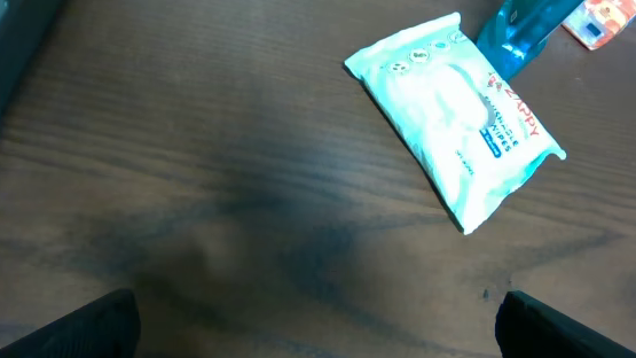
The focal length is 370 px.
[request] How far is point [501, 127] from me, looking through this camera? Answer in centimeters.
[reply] Approximately 21 cm.
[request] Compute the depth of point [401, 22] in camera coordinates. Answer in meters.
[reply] It's roughly 0.27 m from the lens.
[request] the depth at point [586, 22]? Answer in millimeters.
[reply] That's 303 mm.
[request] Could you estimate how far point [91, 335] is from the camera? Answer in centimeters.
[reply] Roughly 8 cm.
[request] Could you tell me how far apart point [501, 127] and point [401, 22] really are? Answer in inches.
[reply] 5 in or so.
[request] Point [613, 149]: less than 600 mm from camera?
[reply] Yes
